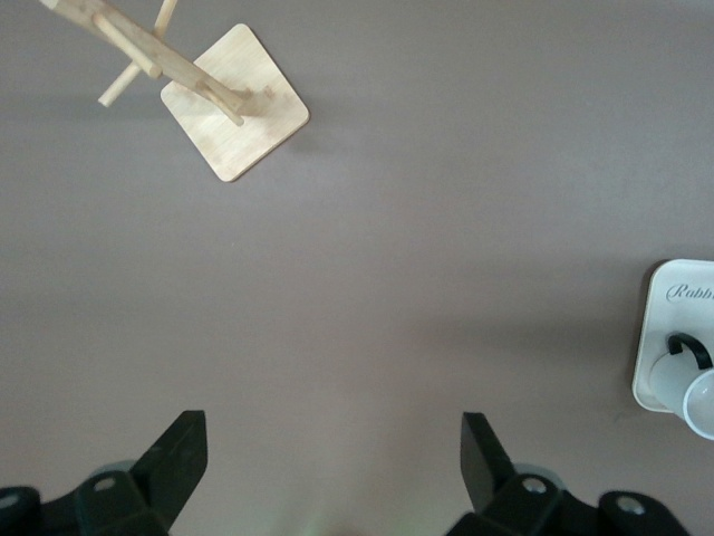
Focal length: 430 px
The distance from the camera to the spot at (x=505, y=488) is 106 mm.
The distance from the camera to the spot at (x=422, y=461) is 672 mm.
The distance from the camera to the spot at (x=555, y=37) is 569 mm.
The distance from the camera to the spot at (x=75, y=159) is 650 mm.
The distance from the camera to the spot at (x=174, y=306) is 670 mm.
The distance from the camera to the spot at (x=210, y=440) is 697 mm.
